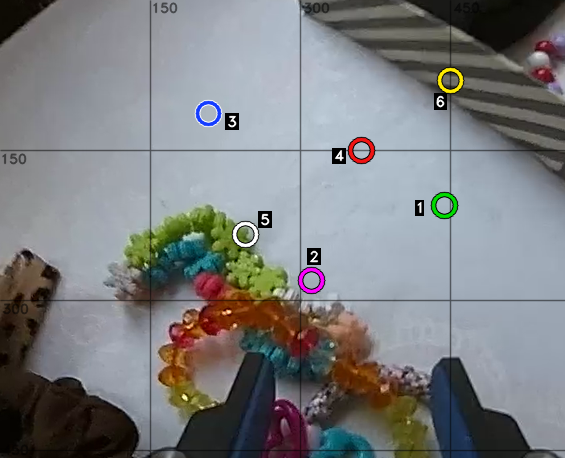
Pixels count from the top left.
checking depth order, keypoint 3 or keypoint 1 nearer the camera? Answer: keypoint 1
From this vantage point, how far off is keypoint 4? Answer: approximately 17.6 centimeters
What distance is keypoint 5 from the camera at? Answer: approximately 16.5 centimeters
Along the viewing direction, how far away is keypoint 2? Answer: approximately 15.6 centimeters
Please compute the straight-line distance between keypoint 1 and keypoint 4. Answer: approximately 3.8 centimeters
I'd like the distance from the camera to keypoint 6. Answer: approximately 16.7 centimeters
